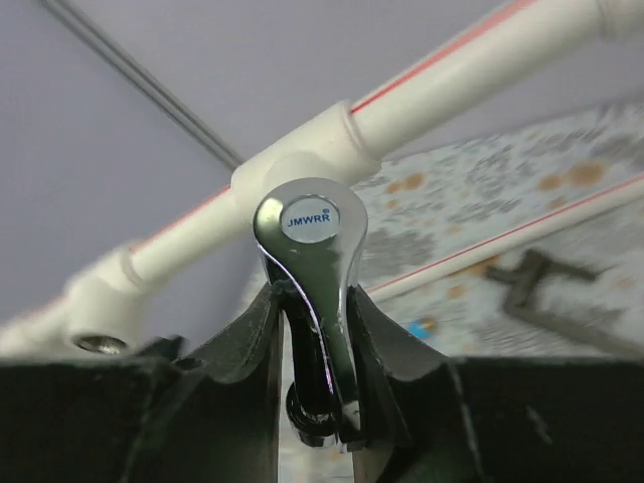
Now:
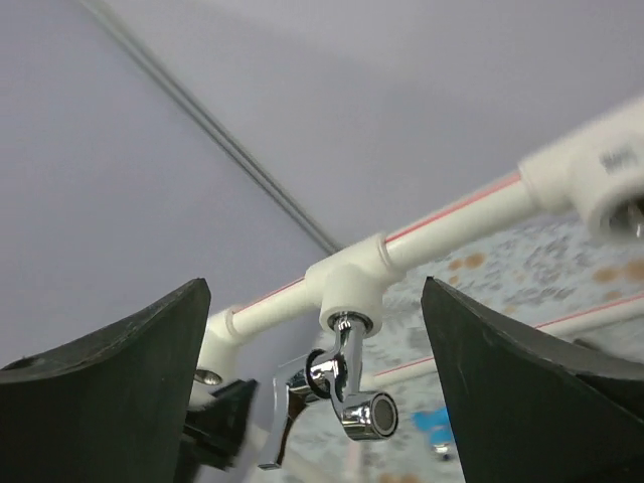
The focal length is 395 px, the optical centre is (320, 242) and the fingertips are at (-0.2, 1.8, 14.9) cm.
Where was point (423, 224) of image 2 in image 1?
[406, 78]
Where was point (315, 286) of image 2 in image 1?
[248, 193]
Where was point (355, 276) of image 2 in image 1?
[310, 169]
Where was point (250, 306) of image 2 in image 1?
[154, 237]
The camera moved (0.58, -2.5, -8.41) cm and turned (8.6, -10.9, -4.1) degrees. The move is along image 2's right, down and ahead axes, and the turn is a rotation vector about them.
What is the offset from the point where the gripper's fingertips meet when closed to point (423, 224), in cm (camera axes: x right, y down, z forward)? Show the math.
Match in image 1: (406, 78)
Lens distortion: small
Corrected for the turn = (406, 78) rotated by (-8.6, 10.9, 4.1) degrees = (493, 145)
Shift in y = 145 - 224 = -79 px
Pixels from centre = 145 - 242 = -97 px
Depth = (focal length * move down - pixels from centre * move ahead) / shift = (395 * (-2.5) - (-97) * (-8.41)) / (-79) = (-987.5 - 815.77) / (-79) = -1803.27 / (-79) = 22.8 cm
Right of the camera = (x - centre x) * depth / focal length = (423 - 320) * 22.8 / 395 = 5.9 cm
Down from the camera = (y - centre y) * depth / focal length = (224 - 242) * 22.8 / 395 = -1.0 cm
From the fingertips = (right, down, depth) - fingertips = (5.9, -1.0, 22.8) - (-0.2, 1.8, 14.9) = (6.1, -2.8, 7.9) cm
Between the fingers? no
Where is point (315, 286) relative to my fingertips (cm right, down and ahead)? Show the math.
Match in image 1: (248, 193)
Lens distortion: small
Corrected for the turn = (248, 193) rotated by (-8.6, 10.9, 4.1) degrees = (326, 251)
Shift in y = 251 - 286 = -35 px
Pixels from centre = 251 - 242 = 9 px
Depth = (focal length * move down - pixels from centre * move ahead) / shift = (395 * (-2.5) - 9 * (-8.41)) / (-35) = (-987.5 - (-75.69)) / (-35) = -911.81 / (-35) = 26.1 cm
Right of the camera = (x - centre x) * depth / focal length = (315 - 320) * 26.1 / 395 = -0.3 cm
Down from the camera = (y - centre y) * depth / focal length = (286 - 242) * 26.1 / 395 = 2.9 cm
From the fingertips = (right, down, depth) - fingertips = (-0.3, 2.9, 26.1) - (-0.2, 1.8, 14.9) = (-0.1, 1.1, 11.2) cm
Between the fingers? no
